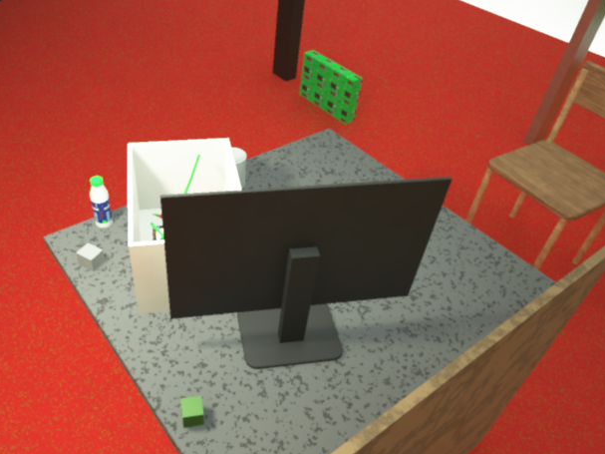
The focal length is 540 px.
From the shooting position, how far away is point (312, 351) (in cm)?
118.7

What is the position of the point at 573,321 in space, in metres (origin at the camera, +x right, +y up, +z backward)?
(1.165, -0.410, -2.431)

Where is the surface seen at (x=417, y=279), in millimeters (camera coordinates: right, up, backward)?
(292, -136, -1406)

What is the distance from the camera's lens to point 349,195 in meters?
0.976

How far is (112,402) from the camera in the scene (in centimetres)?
186.2

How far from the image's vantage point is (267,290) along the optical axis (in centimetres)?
110.3

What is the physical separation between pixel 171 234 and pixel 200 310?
0.226 meters

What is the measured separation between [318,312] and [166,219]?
500mm

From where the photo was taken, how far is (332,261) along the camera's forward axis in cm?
108.8

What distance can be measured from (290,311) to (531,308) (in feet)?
1.563

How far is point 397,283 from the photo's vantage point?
46.64 inches

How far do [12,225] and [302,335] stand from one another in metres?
1.904

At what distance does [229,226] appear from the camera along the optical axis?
3.143ft

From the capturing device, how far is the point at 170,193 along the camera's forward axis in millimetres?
1466

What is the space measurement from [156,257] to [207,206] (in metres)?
0.264

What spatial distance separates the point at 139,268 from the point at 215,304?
0.612ft

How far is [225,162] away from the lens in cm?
143.4

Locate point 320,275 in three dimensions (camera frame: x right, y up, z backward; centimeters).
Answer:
(3.6, -10.1, -110.9)
